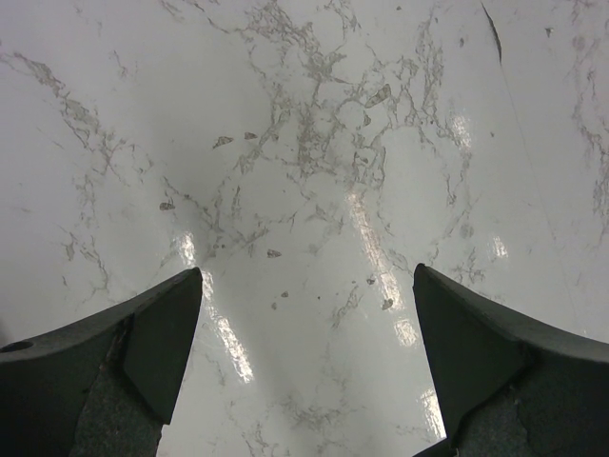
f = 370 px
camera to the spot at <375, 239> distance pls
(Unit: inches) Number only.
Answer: 11.9
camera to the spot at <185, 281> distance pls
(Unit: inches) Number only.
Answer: 5.1
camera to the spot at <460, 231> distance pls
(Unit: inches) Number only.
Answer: 12.5
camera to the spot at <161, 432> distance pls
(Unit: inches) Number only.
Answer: 4.3
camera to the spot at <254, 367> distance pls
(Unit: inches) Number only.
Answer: 11.5
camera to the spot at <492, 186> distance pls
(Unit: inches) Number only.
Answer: 12.6
